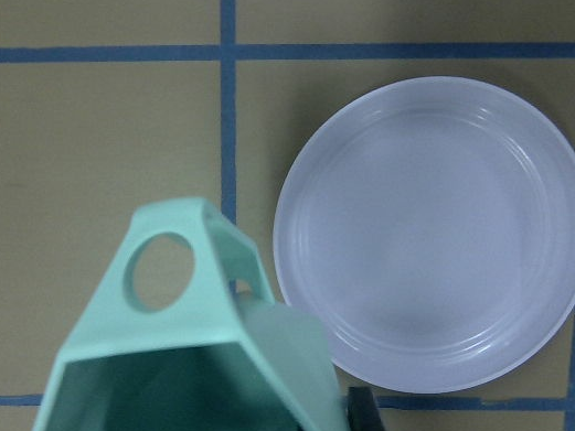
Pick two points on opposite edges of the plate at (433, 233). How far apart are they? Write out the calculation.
True span ≈ 19.6 cm
Edge pixels: (340, 111), (532, 354)
Span in the image = sqrt((532 - 340)^2 + (354 - 111)^2) = 310 px
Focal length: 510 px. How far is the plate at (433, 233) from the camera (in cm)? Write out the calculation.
Depth = focal length * true span / span in the image = 510 * 19.6 / 310 = 32.2 cm
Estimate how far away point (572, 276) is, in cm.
32.4
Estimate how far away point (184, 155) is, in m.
0.338
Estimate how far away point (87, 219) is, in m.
0.346
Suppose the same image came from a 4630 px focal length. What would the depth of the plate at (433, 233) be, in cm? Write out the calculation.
Depth = focal length * true span / span in the image = 4630 * 19.6 / 310 = 292.7 cm
